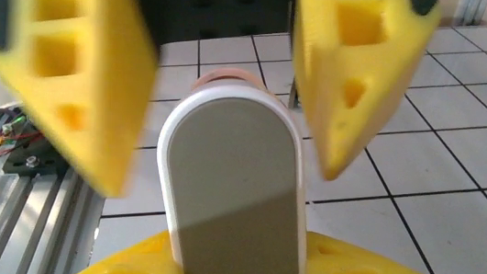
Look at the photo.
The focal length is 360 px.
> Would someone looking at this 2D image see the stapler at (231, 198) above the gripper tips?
Yes
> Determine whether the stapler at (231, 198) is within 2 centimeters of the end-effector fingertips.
No
